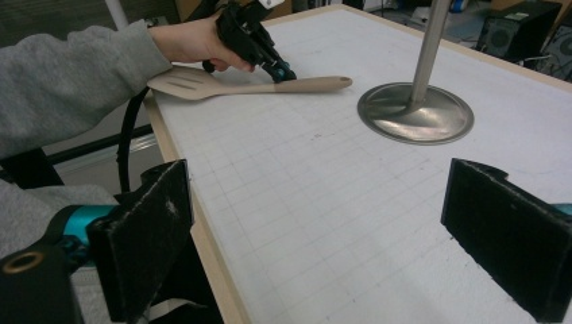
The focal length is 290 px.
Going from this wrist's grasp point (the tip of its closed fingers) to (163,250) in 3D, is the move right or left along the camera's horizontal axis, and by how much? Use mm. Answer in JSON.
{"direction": "left", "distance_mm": 41}

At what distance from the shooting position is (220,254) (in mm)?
260

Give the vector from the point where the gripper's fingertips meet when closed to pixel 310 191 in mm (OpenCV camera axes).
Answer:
(17, 24, 194)

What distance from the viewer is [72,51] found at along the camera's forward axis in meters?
0.369

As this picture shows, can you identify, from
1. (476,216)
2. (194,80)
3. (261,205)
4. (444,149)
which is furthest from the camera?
(194,80)

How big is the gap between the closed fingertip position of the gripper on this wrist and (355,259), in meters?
0.161

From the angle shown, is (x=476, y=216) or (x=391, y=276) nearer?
(x=476, y=216)

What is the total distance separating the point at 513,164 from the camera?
1.023 ft

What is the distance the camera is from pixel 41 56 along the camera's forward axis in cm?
35.6

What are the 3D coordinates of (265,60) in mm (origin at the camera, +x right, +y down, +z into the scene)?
(-30, -148, 429)

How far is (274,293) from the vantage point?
23.0 cm

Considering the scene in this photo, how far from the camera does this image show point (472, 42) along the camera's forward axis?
223.3cm

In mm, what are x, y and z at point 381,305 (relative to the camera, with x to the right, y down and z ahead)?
(71, 107, 217)

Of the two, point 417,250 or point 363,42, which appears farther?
point 363,42

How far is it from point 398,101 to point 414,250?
8.93 inches

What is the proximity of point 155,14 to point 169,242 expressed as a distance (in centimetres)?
282.7

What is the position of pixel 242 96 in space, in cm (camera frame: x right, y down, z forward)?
(-6.9, -10.3, 46.5)

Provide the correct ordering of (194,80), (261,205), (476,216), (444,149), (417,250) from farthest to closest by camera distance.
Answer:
(194,80), (444,149), (261,205), (417,250), (476,216)

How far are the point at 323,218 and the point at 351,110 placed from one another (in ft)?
0.629

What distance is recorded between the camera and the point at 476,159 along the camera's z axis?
1.050 feet

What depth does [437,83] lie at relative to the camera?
0.449 metres

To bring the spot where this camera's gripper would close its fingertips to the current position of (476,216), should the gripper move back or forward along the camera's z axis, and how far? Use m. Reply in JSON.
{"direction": "back", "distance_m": 0.032}

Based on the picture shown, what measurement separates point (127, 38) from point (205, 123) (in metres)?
0.156

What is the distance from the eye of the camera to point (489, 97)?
40.9 cm

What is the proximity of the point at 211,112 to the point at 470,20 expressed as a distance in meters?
2.982

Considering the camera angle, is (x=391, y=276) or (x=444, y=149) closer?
(x=391, y=276)

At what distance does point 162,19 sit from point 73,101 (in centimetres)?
243.3
